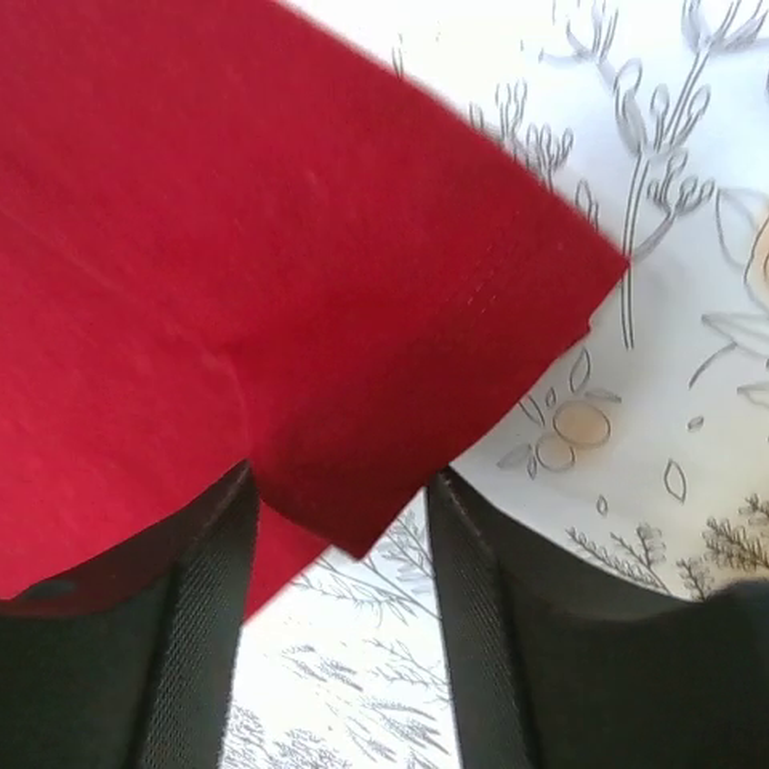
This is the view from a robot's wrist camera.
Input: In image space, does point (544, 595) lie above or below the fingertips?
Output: below
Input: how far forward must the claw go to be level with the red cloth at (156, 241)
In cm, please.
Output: 6.3 centimeters
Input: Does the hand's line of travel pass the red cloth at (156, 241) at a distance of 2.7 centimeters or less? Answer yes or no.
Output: no
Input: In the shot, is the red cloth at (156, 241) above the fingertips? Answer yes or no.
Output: yes
